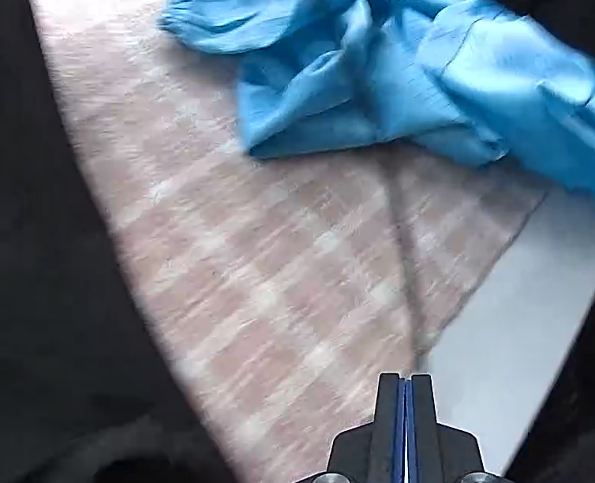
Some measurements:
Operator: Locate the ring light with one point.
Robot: Not in this picture
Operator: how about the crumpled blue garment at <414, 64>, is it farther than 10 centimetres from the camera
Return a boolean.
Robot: True
